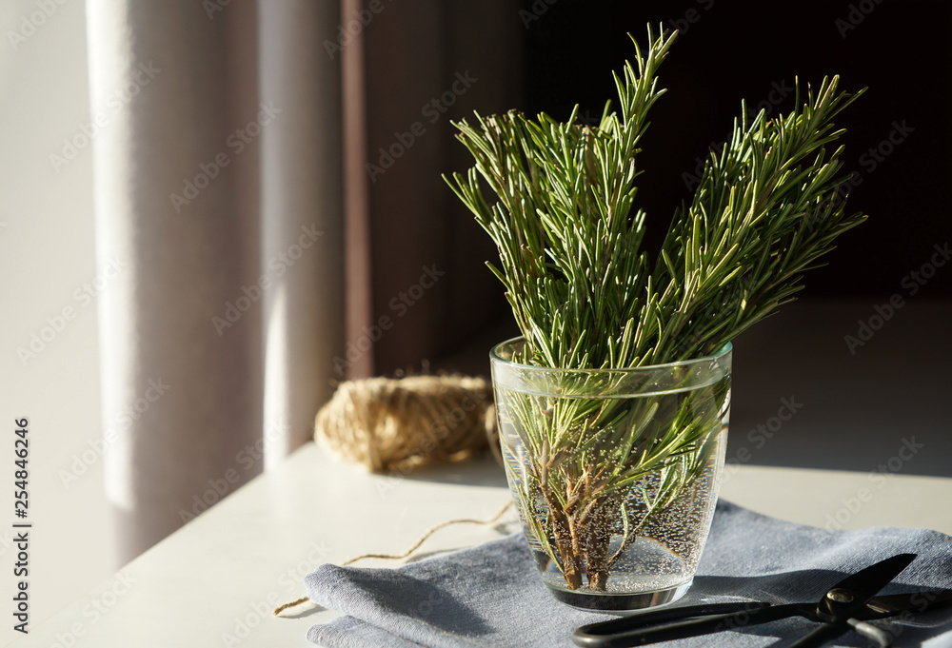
[request] Using depth, how far is the glass base at (618, 599) from the point at (447, 452) in centimetres?
[reply] around 24.4 cm
[request] From where this photo was taken, how far away is the rosemary sprig at (637, 293) in centimetres?
[reply] around 47.5 cm
[request] Compare the point at (447, 452) with the point at (779, 218): which one is closer to the camera?
[reply] the point at (779, 218)
[request] In the actual world, the glass rim at (607, 369) is how far from the rosemary sprig at (637, 293) in centimetres?
[reply] around 3.6 cm
